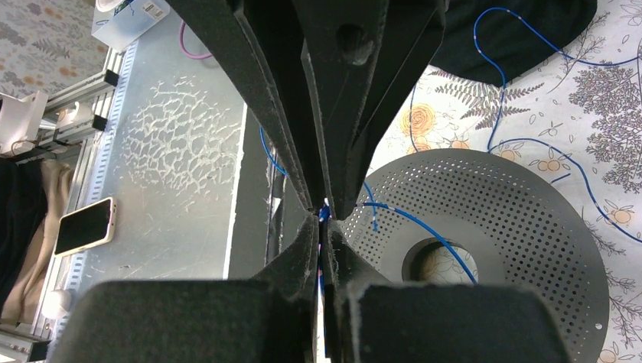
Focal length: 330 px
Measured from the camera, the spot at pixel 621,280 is 0.243 m away.
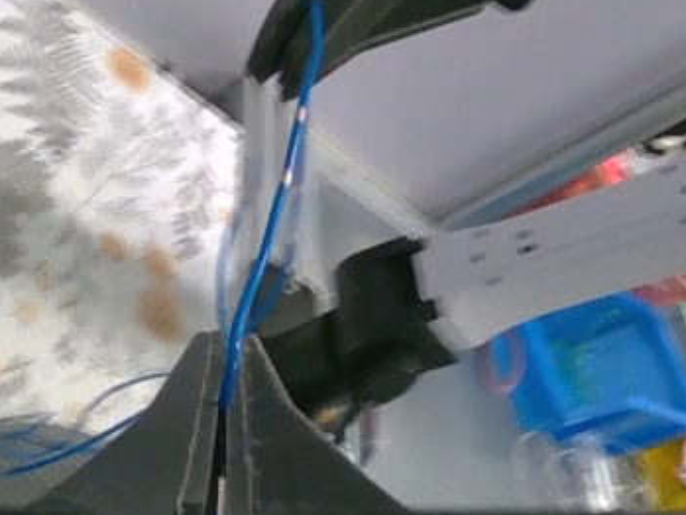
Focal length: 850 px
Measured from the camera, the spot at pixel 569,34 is 0.791 m away.
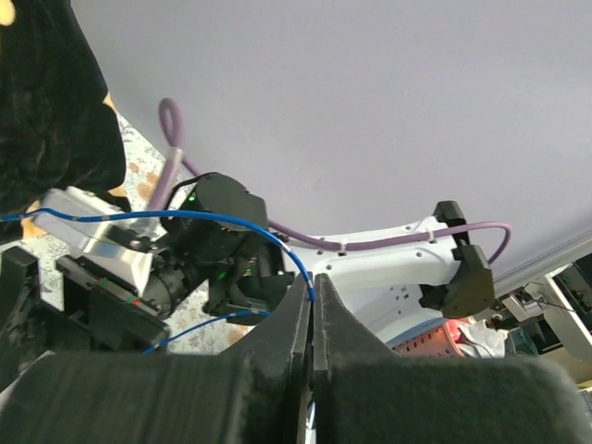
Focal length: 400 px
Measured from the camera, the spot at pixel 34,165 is 0.465 m away.
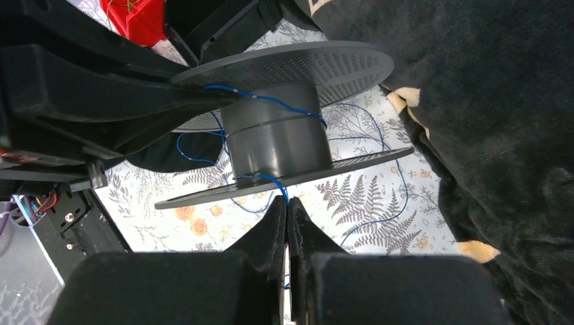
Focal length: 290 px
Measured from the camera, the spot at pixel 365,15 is 0.326 m away.
